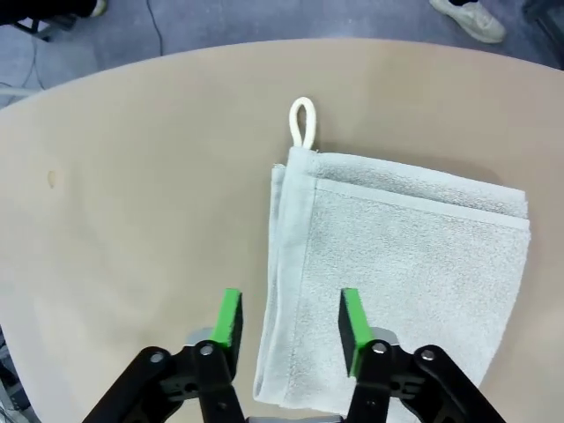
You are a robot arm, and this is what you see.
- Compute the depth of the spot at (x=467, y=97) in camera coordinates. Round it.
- 18 centimetres
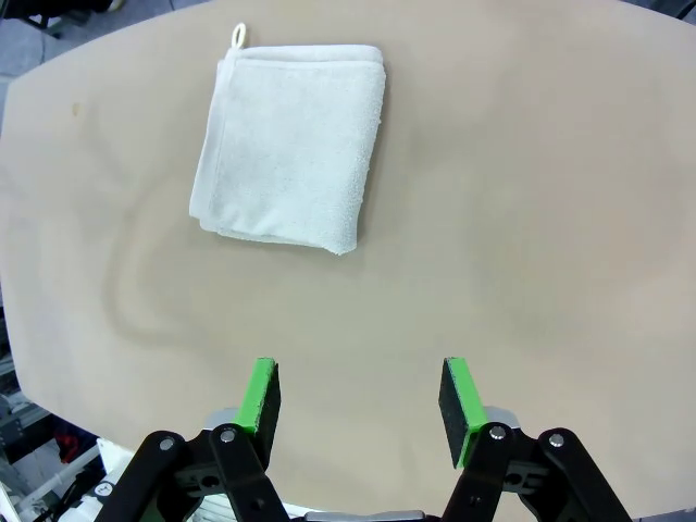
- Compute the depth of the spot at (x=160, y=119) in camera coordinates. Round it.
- 39 centimetres
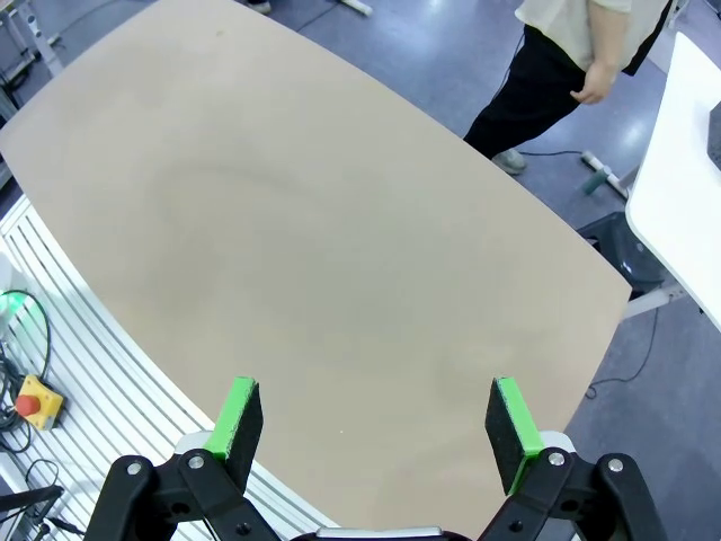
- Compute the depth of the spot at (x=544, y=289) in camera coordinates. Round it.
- 61 centimetres
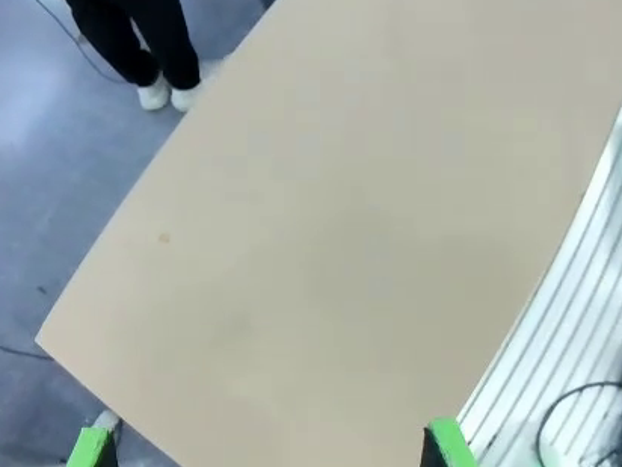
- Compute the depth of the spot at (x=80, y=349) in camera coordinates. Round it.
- 78 centimetres
